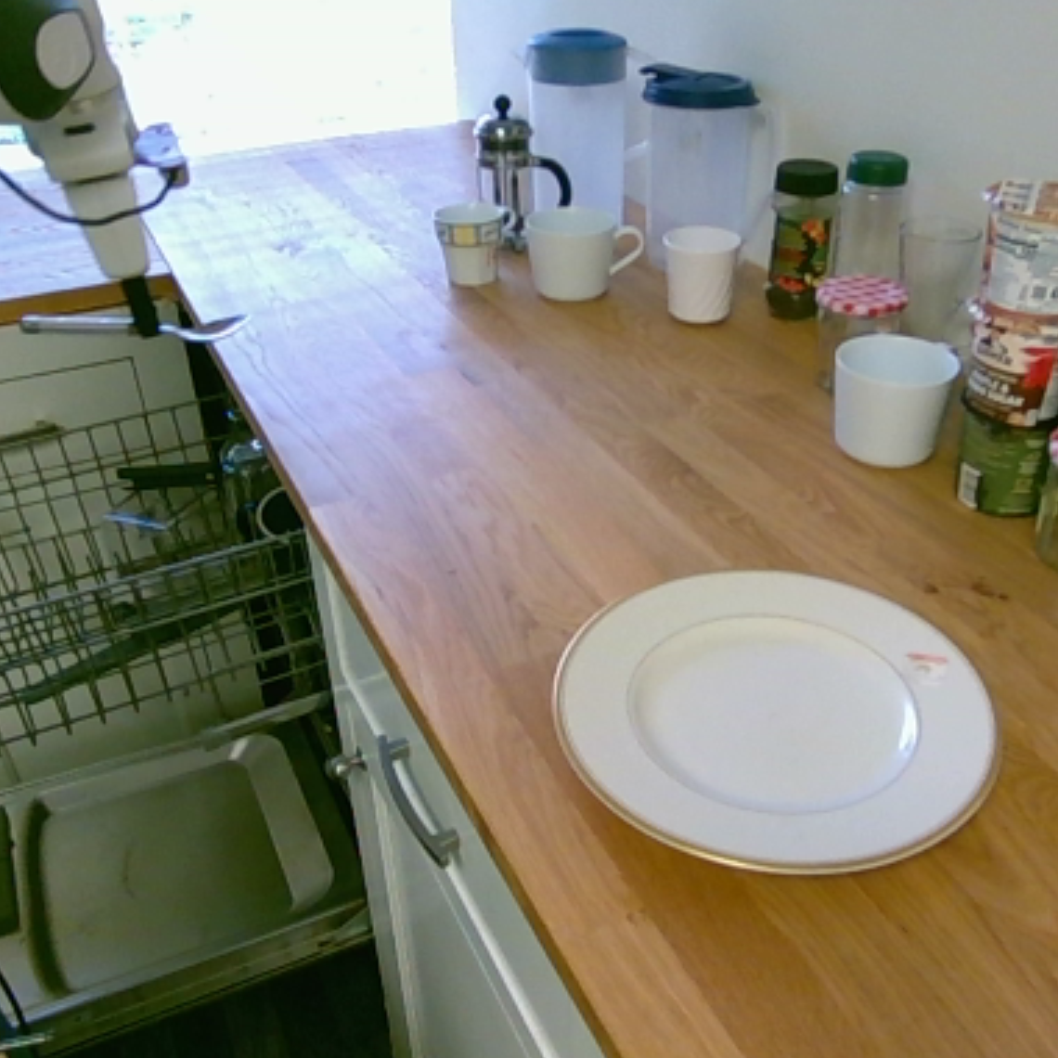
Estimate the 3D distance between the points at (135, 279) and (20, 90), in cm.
23.2
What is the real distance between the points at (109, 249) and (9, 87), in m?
0.144
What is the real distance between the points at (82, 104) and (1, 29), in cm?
11.9
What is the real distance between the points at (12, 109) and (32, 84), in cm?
2.2
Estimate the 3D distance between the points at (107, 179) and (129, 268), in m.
0.068
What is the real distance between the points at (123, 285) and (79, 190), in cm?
13.3
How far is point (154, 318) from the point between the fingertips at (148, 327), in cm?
1.8
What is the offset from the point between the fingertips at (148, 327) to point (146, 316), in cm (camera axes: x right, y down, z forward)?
0.6, -0.7, -1.9
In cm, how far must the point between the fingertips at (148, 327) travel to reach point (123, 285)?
5.7
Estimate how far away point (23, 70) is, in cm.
72.4
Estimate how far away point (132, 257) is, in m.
0.854
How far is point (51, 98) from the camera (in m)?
0.750
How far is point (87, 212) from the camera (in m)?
0.826
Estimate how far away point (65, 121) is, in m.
0.827
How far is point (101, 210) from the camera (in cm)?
82.8
